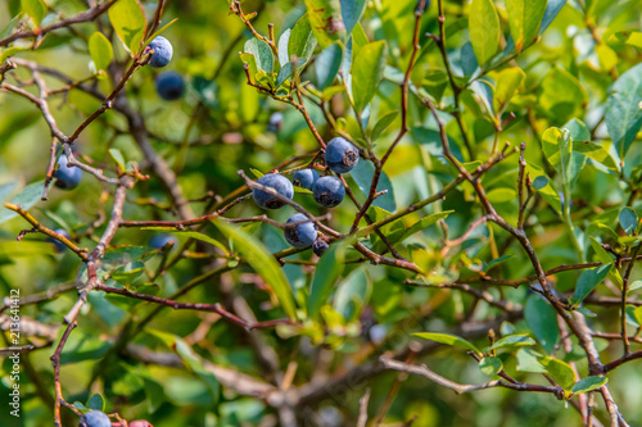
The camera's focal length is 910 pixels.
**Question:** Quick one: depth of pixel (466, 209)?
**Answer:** 11.6 inches

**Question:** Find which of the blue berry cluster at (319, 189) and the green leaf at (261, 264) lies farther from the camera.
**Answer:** the blue berry cluster

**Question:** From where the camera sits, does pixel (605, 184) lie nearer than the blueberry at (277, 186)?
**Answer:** no

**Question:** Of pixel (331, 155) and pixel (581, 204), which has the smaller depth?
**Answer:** pixel (331, 155)

